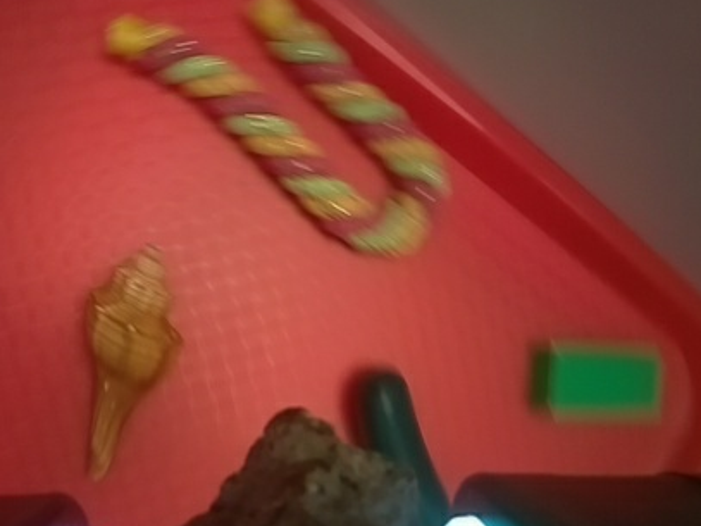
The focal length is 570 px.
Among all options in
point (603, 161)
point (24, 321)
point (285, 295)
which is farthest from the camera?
point (603, 161)

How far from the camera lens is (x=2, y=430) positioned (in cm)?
18.5

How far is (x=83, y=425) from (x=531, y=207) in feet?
0.693

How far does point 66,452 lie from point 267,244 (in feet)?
0.368

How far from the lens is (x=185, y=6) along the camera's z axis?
21.8 centimetres

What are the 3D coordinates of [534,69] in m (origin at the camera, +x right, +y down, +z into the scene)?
(0.083, -0.087, 0.278)

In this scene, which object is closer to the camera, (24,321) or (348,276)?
(24,321)

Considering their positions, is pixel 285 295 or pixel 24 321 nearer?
pixel 24 321

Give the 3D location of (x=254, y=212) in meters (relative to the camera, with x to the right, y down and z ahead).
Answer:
(-0.037, -0.020, 0.225)

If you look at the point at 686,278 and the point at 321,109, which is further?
the point at 686,278

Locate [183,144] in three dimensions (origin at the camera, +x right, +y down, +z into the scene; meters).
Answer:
(-0.063, -0.046, 0.215)

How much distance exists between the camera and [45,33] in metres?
0.198

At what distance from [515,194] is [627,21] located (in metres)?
0.113

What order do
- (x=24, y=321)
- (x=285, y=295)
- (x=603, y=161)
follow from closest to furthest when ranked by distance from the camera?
(x=24, y=321), (x=285, y=295), (x=603, y=161)

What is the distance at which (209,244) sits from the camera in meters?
0.217

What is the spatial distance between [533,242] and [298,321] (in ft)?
0.381

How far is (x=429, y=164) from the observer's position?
243 mm

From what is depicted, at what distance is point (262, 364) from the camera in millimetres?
223

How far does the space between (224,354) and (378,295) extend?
0.226 ft

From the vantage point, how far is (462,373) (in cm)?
25.7

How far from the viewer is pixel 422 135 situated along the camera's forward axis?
0.251 metres

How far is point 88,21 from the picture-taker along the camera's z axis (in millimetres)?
204

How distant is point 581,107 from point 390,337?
0.468 feet
